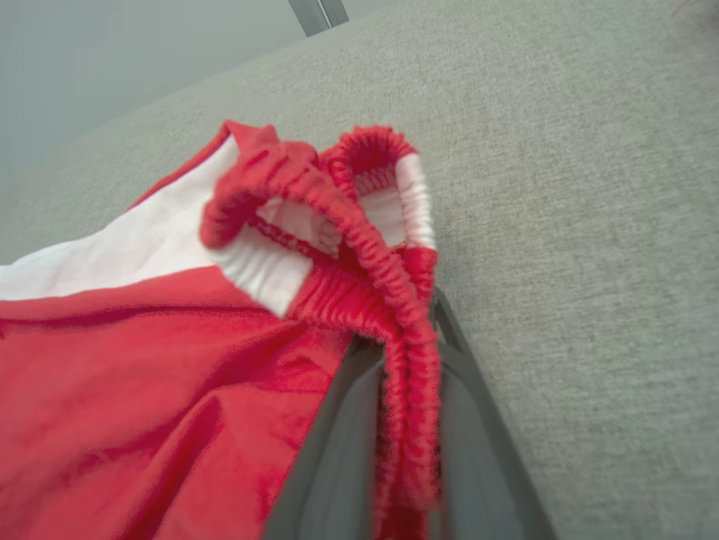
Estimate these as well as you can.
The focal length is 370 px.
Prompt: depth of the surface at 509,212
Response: 118 millimeters

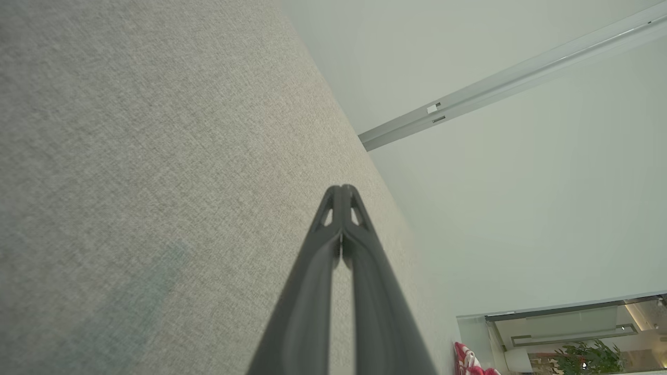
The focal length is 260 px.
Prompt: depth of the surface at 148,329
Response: 113 millimeters

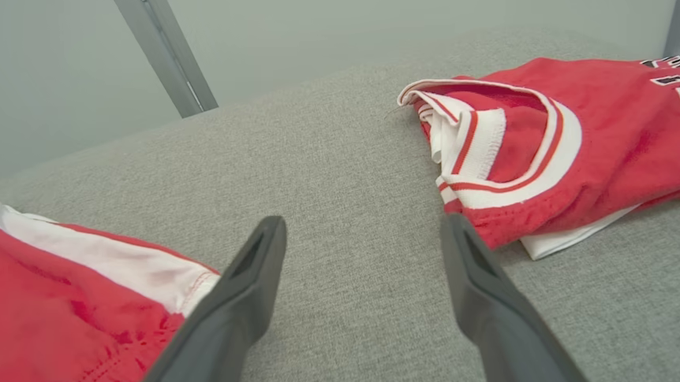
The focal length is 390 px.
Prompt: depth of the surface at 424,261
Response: 195 millimeters

